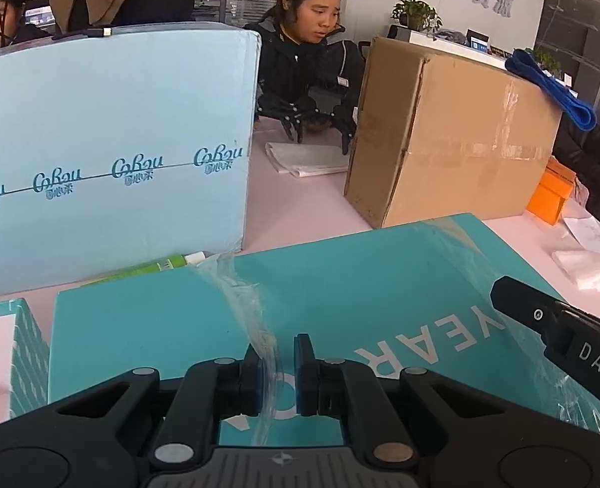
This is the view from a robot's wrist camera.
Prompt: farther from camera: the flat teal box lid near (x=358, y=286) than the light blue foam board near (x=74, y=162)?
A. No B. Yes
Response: A

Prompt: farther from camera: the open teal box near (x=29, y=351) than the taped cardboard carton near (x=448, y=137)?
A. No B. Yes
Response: A

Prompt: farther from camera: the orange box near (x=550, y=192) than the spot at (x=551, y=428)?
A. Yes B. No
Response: A

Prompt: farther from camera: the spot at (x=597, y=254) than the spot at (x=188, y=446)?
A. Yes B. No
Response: A

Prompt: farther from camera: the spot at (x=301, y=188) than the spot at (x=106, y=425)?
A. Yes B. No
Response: A

